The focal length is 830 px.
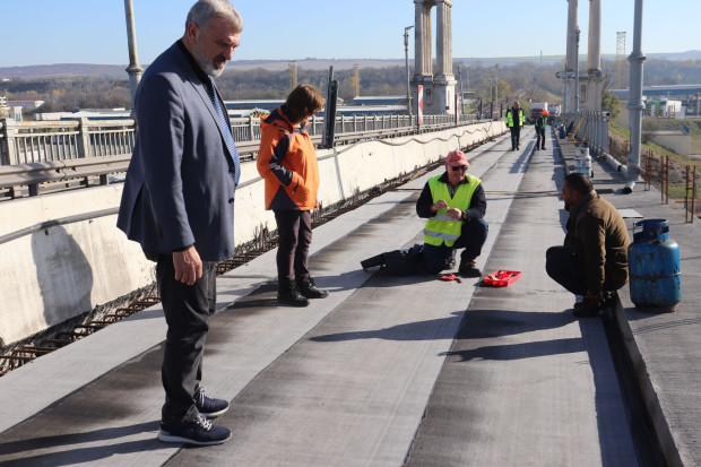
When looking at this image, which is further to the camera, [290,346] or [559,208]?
[559,208]

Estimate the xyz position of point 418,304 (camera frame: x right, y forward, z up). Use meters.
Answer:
(0.64, 7.71, -0.66)

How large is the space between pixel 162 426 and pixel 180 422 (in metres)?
0.16

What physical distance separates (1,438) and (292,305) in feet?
11.4

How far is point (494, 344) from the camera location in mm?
6387

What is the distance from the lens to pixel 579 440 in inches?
179

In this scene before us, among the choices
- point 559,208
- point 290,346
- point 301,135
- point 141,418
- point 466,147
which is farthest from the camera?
point 466,147

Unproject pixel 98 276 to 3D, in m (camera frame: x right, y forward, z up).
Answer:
(-2.31, 7.61, -0.40)

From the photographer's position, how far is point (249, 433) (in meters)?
4.64

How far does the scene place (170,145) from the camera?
3.82 m

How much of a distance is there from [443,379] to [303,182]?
8.55 ft

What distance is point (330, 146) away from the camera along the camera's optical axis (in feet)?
54.4

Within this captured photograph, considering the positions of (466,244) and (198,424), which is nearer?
(198,424)

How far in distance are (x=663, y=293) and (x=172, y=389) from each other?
4072 millimetres

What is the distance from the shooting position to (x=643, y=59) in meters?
17.4

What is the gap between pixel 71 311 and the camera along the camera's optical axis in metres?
7.12

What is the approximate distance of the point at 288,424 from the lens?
4.77 meters

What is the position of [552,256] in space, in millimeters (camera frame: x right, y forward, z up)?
(1759, 7207, -197)

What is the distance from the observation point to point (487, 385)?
5453mm

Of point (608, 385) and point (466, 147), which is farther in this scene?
point (466, 147)

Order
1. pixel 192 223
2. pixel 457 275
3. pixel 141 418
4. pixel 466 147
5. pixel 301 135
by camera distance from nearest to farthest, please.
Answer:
pixel 192 223
pixel 141 418
pixel 301 135
pixel 457 275
pixel 466 147

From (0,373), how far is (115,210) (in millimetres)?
2247

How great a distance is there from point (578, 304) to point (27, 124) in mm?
11193
